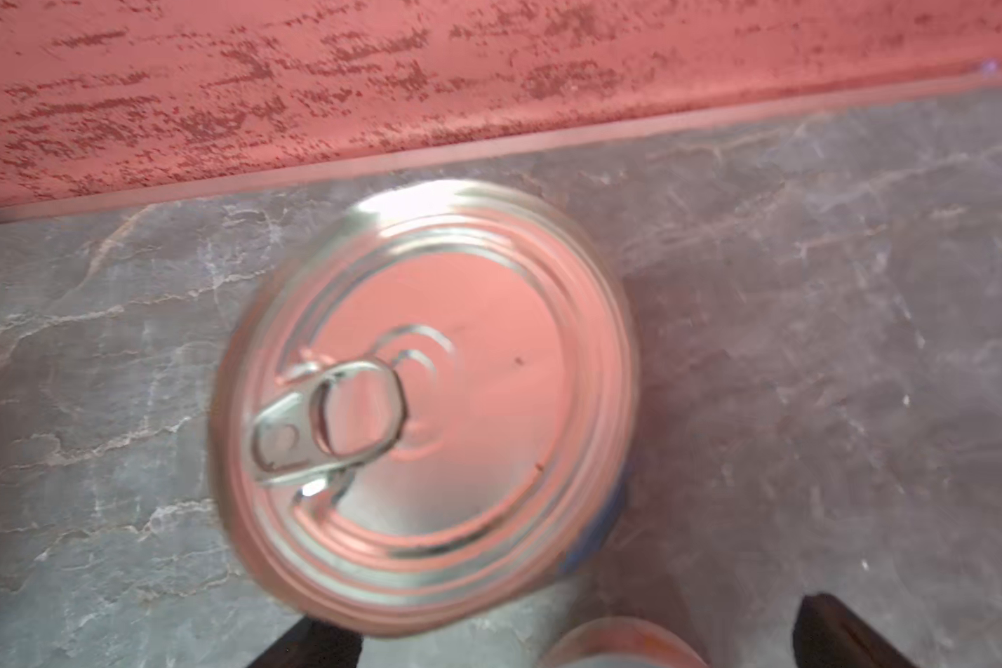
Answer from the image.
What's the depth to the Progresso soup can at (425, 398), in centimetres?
Its depth is about 9.3 cm.
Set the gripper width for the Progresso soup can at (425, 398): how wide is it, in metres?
Looks like 0.085 m.
